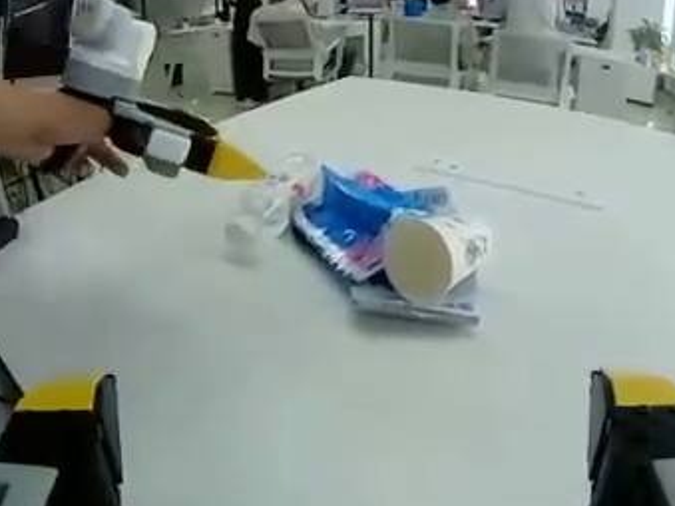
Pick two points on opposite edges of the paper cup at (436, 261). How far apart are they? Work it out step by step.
Actual size ≈ 6.8 cm
Endpoints: (434, 304), (438, 219)
Size in pixels = √((438 − 434)² + (304 − 219)²) = 85 px
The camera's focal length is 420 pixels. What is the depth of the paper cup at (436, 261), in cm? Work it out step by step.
Depth = focal length × actual size / size in pixels = 420 × 6.8 / 85 = 33.6 cm
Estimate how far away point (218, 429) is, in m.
0.243
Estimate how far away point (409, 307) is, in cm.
33.4
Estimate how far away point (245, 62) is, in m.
3.700
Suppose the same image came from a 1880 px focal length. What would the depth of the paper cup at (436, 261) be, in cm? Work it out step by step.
Depth = focal length × actual size / size in pixels = 1880 × 6.8 / 85 = 150.4 cm
